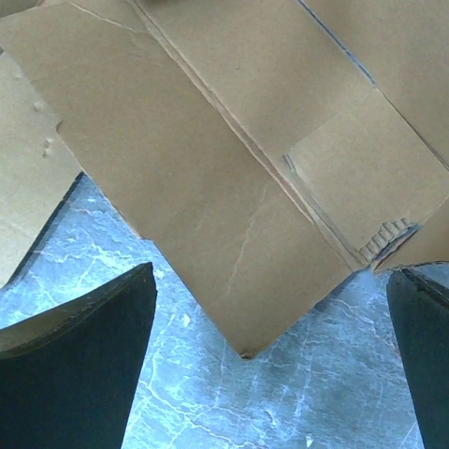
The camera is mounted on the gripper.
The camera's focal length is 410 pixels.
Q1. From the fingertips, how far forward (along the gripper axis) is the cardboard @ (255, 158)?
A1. 58 mm

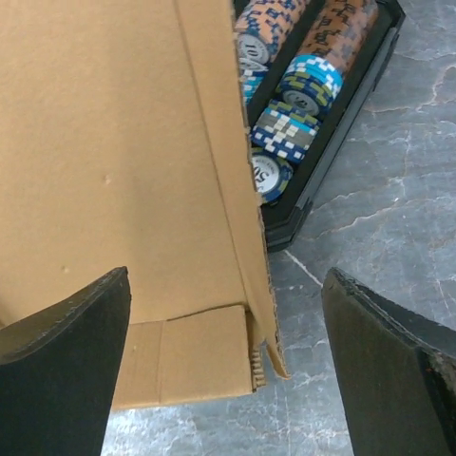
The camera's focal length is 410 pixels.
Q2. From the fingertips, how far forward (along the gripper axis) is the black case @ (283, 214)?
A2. 88 mm

